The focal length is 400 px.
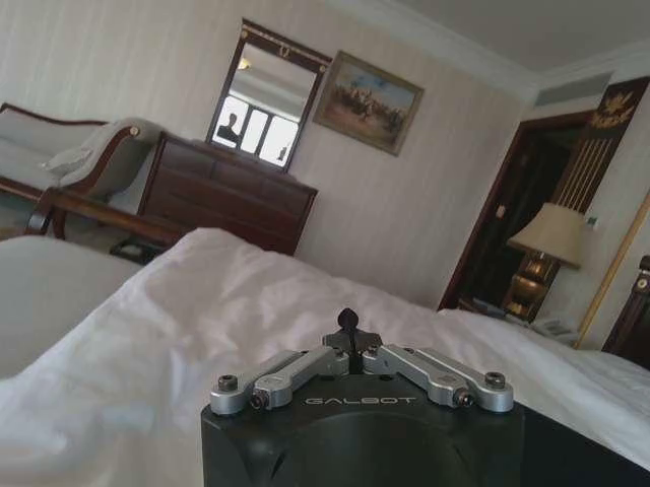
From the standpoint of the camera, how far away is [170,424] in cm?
46.0

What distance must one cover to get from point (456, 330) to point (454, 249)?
2.488 metres

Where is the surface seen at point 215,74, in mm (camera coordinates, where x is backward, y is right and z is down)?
(-3099, -872, -1360)

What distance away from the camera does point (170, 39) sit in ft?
9.821

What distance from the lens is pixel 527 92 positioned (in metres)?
3.546

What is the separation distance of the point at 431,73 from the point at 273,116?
138.2cm

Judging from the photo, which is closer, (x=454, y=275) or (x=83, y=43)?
(x=83, y=43)

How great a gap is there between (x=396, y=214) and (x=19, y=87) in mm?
3071

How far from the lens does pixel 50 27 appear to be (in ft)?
9.332

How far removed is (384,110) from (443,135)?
0.583 metres

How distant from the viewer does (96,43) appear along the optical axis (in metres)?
2.916

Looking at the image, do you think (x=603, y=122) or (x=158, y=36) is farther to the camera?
(x=158, y=36)

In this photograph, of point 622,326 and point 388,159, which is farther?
point 388,159

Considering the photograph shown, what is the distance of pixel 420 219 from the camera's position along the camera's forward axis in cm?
364.4

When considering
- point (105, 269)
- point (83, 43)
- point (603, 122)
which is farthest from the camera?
point (83, 43)

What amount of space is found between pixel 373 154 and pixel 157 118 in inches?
69.30

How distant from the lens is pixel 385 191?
139.03 inches

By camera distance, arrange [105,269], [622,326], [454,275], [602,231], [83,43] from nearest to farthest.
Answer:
[105,269], [622,326], [602,231], [83,43], [454,275]

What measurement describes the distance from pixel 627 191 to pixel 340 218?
202.8 centimetres

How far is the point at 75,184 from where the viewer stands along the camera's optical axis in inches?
95.76

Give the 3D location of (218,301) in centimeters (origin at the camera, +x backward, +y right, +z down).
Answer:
(-83.8, -22.8, 11.1)

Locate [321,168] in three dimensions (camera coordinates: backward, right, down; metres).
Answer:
(-3.399, -0.054, -0.680)

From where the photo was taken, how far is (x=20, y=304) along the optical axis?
2.826ft
